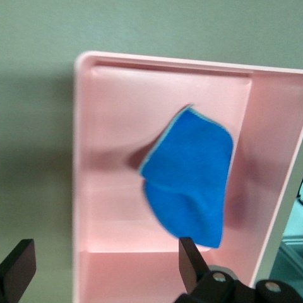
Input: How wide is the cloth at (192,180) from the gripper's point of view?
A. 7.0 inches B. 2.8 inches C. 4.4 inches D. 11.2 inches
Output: C
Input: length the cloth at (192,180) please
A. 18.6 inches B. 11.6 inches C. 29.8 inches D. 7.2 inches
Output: D
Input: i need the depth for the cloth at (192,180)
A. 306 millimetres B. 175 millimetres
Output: A
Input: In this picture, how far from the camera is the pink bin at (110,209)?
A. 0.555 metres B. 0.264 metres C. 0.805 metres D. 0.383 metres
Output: D
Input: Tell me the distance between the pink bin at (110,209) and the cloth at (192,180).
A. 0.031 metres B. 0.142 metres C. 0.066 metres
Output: B
